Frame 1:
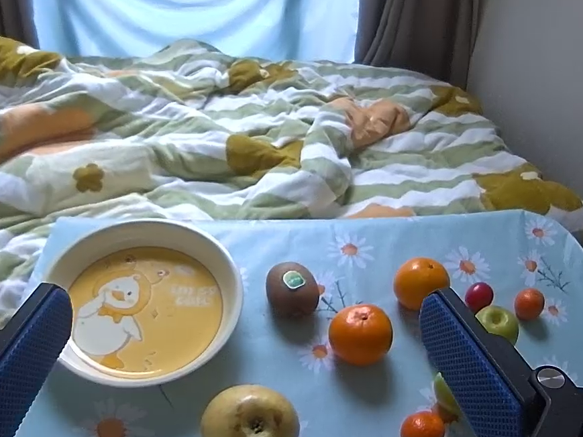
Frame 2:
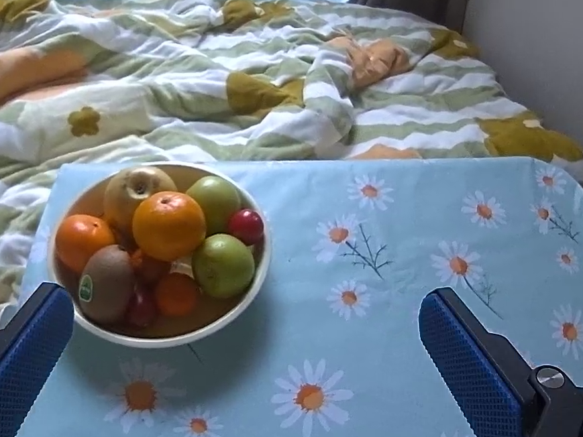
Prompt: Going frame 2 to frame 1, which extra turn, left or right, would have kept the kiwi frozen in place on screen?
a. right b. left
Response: a

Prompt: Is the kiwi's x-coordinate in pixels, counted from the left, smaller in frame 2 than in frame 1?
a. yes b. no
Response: a

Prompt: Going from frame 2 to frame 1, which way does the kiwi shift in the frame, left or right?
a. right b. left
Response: a

